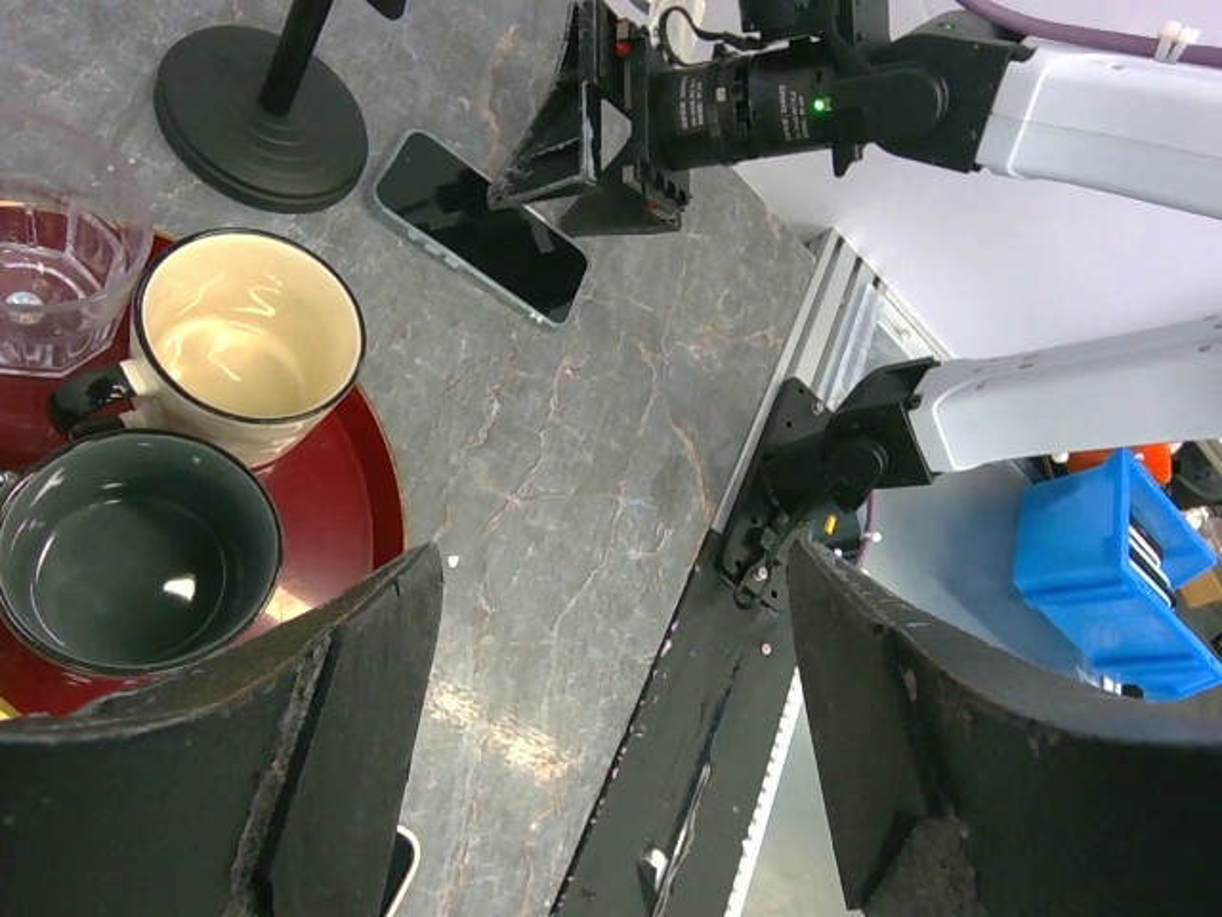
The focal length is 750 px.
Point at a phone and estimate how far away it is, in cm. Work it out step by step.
Location: (430, 191)
Endpoints: (388, 164), (574, 301)
Size in pixels = √((574 - 388)² + (301 - 164)²) = 231 px
Physical size ≈ 14.7 cm
Distance = focal length × physical size / size in pixels = 750 × 14.7 / 231 = 47.7 cm
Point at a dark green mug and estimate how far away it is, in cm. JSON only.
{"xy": [142, 545], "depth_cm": 33.0}
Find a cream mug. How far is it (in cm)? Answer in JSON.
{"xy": [249, 329], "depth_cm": 36.7}
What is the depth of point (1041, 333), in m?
0.773
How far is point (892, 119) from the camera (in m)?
0.364
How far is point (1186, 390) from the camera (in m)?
0.375
